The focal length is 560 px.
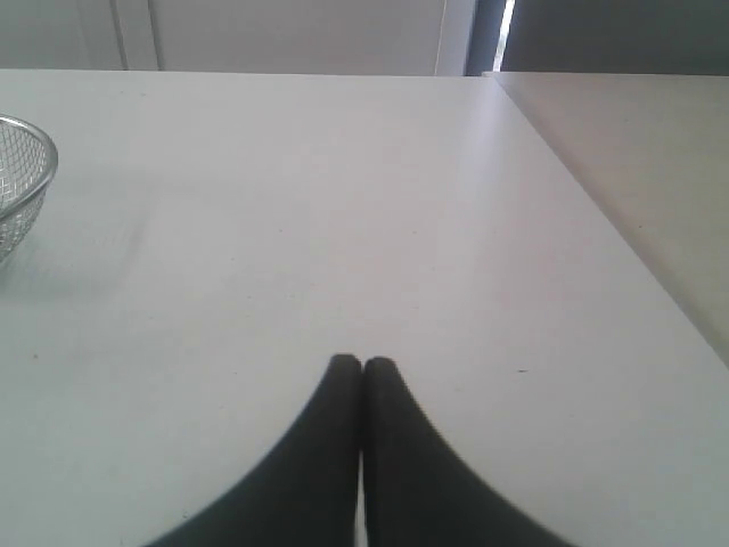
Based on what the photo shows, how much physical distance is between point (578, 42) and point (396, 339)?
849mm

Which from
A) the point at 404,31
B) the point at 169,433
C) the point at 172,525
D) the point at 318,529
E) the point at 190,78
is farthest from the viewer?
the point at 404,31

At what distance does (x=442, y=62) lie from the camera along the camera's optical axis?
101.7 centimetres

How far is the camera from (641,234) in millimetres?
467

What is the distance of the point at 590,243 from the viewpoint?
1.433ft

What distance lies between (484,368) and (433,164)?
0.835 ft

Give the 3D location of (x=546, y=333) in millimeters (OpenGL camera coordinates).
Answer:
(115, -53, -354)

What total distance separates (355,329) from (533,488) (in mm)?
133

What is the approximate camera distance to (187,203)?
1.514 feet

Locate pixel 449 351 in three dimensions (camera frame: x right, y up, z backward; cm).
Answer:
(5.2, -6.2, -33.9)

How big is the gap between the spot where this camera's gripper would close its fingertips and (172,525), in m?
0.18

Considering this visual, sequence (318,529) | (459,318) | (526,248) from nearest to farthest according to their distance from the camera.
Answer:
(318,529)
(459,318)
(526,248)

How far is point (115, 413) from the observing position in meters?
0.29

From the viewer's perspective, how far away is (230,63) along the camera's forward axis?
39.31 inches

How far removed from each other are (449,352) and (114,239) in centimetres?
25.7

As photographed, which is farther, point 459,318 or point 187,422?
point 459,318

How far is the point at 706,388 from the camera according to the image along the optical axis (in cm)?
32.3

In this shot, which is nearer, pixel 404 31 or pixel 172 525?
pixel 172 525

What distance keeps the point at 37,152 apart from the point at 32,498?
257 millimetres

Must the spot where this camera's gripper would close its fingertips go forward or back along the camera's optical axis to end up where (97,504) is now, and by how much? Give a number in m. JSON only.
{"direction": "forward", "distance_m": 0.133}

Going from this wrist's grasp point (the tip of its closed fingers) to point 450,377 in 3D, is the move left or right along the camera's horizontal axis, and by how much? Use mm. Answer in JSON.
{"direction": "right", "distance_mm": 51}

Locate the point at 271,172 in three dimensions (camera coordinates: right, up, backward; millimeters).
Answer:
(-83, 70, -510)

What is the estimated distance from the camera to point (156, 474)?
0.27 metres

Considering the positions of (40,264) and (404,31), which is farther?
(404,31)

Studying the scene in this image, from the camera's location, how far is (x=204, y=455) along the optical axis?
275 millimetres

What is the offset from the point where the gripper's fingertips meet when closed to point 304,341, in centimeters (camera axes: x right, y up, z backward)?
(-3.5, -2.3, -21.9)

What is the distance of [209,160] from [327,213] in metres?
0.14
